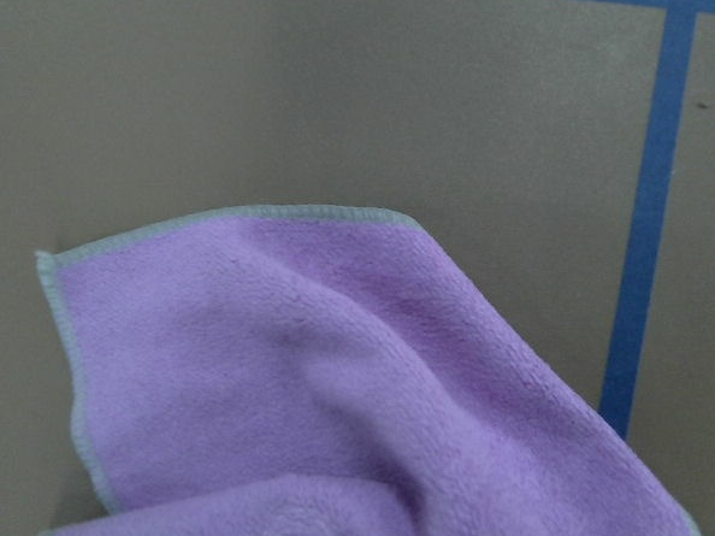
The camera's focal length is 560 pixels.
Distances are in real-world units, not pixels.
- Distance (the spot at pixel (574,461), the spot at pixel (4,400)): 20.7 cm
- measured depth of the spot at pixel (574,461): 16.9 cm
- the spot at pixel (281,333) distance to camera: 18.7 cm
